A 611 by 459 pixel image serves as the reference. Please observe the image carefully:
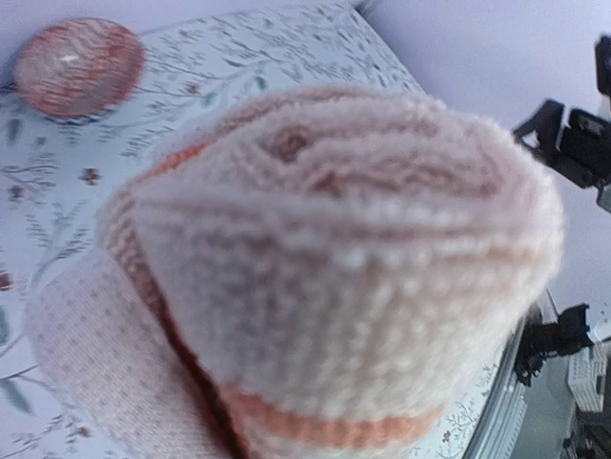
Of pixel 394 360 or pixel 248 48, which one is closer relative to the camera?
pixel 394 360

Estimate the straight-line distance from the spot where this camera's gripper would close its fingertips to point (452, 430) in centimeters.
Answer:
41.4

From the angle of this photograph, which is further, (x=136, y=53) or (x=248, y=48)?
(x=248, y=48)

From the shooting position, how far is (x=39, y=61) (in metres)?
0.199

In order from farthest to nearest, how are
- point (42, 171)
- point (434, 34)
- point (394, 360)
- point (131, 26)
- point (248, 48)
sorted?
1. point (434, 34)
2. point (248, 48)
3. point (131, 26)
4. point (42, 171)
5. point (394, 360)

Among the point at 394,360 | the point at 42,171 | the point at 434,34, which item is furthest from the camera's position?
the point at 434,34

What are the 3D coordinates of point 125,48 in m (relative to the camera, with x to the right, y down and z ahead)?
(-0.165, -0.164, 0.241)

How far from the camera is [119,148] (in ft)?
0.855

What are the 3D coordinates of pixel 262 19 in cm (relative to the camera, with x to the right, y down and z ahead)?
(-6.0, -30.3, 41.5)

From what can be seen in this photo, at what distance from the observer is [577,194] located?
529 mm

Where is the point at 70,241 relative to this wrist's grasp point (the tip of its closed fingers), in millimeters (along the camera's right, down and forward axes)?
(-188, -38, 123)

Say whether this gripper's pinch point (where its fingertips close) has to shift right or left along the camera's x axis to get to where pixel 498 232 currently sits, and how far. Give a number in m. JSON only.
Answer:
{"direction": "right", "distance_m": 0.027}

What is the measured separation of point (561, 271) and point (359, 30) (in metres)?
0.734

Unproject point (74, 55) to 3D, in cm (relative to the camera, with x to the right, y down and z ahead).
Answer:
(-21.9, -16.2, 23.1)

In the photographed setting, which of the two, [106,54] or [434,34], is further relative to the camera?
[434,34]

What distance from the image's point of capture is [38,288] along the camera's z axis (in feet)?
0.629

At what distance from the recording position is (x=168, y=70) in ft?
1.019

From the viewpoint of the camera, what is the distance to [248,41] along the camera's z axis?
38.6 cm

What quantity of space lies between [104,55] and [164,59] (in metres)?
0.078

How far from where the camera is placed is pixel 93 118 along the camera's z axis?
25.2 centimetres

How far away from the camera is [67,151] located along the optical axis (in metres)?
0.232

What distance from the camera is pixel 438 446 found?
13.44 inches

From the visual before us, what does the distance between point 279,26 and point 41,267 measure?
0.440 m

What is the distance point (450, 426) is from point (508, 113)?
0.579 meters

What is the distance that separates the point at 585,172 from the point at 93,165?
0.444 metres

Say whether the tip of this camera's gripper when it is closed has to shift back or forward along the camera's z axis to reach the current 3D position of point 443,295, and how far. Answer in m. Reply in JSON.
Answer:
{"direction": "back", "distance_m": 0.055}

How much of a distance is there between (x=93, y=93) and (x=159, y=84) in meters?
0.076
